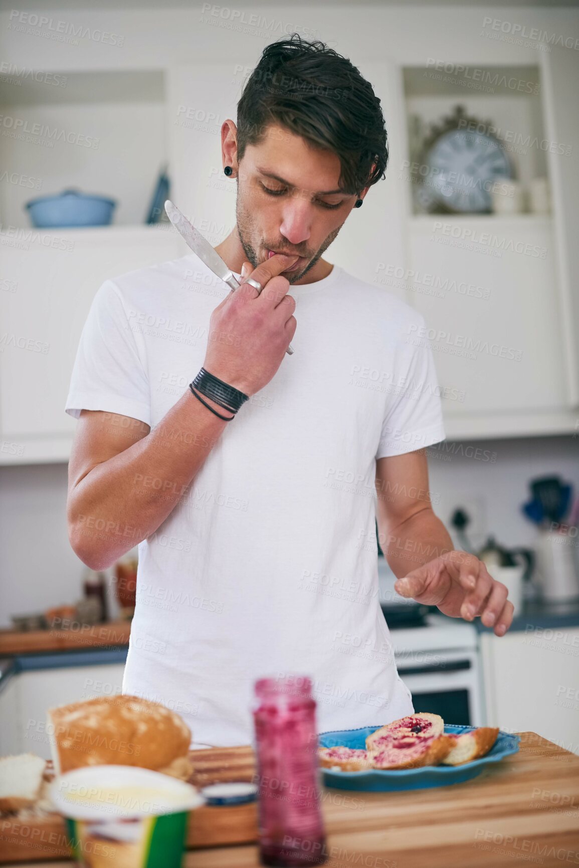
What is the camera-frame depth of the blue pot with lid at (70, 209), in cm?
254.3
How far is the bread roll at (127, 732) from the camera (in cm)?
68.5
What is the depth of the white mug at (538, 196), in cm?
273.0
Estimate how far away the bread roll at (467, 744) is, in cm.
76.8
